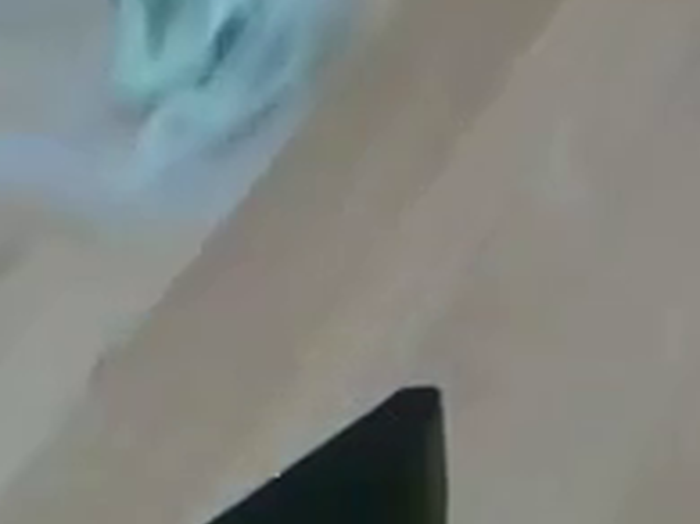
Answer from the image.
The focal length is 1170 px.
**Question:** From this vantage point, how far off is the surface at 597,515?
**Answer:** 27.3 cm.

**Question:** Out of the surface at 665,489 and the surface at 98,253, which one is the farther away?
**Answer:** The surface at 98,253.

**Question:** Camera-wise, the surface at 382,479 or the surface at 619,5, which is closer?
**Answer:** The surface at 382,479.

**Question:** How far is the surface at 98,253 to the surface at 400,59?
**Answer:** 10.6 cm.

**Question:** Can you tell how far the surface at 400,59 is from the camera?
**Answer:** 36.4 cm.

